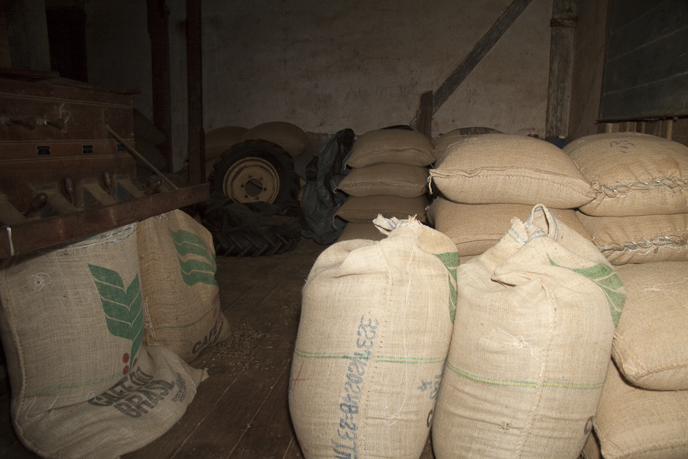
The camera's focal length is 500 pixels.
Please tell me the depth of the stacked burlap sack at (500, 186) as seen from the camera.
About 84.0 inches from the camera.

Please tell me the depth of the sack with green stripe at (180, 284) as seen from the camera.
About 86.2 inches from the camera.

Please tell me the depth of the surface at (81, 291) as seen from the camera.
About 70.5 inches from the camera.

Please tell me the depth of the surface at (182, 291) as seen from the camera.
About 86.4 inches from the camera.

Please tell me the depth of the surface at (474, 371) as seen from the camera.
About 59.3 inches from the camera.

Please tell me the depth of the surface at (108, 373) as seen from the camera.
About 73.5 inches from the camera.

